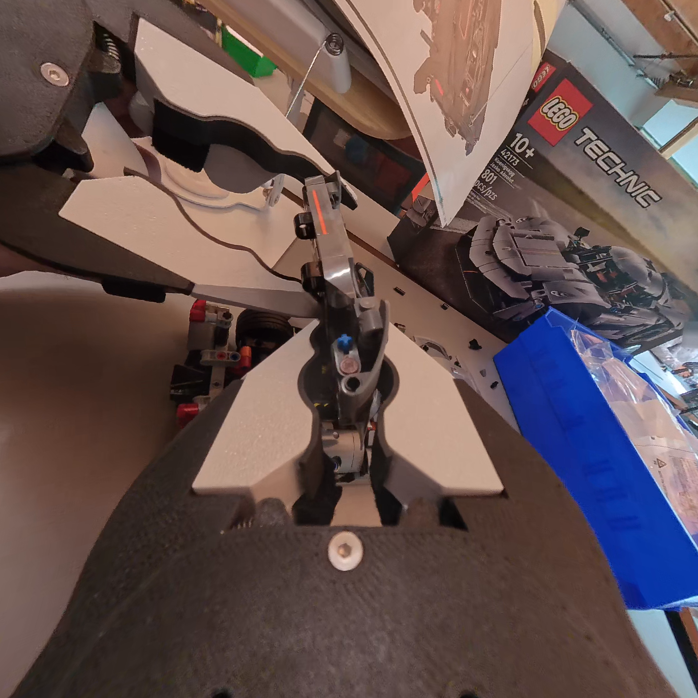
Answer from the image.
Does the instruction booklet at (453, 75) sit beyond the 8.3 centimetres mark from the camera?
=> Yes.
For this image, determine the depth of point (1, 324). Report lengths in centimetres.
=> About 16.9 centimetres from the camera.
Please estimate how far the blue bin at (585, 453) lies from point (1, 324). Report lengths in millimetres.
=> Around 472 millimetres.
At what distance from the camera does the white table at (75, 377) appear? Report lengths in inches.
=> Estimated at 6.8 inches.
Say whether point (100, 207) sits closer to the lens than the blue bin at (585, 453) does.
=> Yes.
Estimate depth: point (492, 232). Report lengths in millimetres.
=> Point (492, 232) sits about 383 millimetres away.
